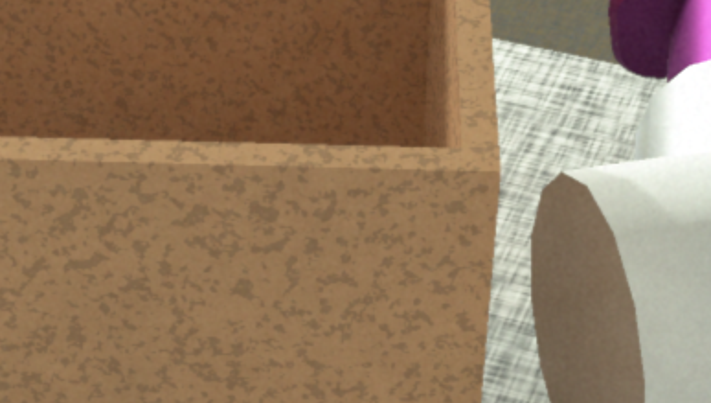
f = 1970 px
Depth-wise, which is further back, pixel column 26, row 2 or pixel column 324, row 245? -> pixel column 26, row 2
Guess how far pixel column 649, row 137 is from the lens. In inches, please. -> roughly 23.2 inches
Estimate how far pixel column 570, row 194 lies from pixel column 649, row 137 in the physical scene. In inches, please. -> roughly 2.2 inches
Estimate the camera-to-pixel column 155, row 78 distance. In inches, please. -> roughly 23.8 inches
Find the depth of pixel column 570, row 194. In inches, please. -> roughly 21.5 inches
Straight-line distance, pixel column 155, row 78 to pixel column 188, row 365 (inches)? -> roughly 8.0 inches
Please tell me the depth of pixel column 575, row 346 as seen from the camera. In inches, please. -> roughly 22.0 inches
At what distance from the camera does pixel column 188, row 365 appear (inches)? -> roughly 16.4 inches
